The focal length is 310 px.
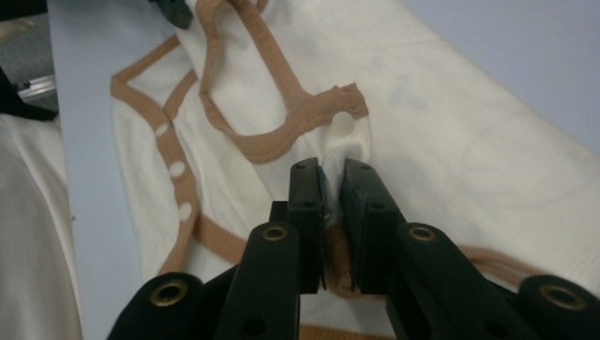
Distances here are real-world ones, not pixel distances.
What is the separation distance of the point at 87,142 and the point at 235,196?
101mm

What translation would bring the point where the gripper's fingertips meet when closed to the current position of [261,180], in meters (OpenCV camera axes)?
(-0.029, -0.003, 0.049)

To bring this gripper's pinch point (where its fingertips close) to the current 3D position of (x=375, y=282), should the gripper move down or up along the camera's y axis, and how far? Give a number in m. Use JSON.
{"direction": "down", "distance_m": 0.021}

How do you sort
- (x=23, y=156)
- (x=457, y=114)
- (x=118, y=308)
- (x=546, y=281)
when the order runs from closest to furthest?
(x=546, y=281), (x=118, y=308), (x=457, y=114), (x=23, y=156)

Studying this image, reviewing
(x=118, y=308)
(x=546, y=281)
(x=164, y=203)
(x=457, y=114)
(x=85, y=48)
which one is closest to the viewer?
(x=546, y=281)

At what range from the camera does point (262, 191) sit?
0.523 feet

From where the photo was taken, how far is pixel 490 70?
19.8 cm

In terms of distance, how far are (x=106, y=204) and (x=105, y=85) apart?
92 millimetres

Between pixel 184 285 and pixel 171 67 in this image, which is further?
pixel 171 67

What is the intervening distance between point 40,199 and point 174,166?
98mm

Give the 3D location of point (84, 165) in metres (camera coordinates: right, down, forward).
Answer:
(-0.122, -0.003, 0.174)

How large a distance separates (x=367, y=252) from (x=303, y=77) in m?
0.147

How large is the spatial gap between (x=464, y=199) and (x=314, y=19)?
0.167m

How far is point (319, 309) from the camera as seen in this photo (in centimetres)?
13.1

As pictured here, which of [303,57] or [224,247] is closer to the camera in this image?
[224,247]

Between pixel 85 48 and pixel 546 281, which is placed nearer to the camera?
pixel 546 281

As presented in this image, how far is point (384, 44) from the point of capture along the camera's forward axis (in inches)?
8.42

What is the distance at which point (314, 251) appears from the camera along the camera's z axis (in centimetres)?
8.0

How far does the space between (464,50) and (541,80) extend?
0.050 meters

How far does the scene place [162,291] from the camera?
2.37 inches

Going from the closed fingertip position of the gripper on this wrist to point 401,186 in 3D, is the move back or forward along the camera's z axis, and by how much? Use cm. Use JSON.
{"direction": "forward", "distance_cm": 4.5}

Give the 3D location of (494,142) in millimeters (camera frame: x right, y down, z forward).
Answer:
(108, -16, 169)

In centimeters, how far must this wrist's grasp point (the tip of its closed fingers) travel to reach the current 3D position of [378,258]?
3.9

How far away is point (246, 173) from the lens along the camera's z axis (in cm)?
16.5

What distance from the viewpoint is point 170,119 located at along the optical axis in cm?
18.2

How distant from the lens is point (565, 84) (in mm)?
190

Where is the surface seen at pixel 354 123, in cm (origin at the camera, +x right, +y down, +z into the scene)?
(2.3, -1.9, 12.9)
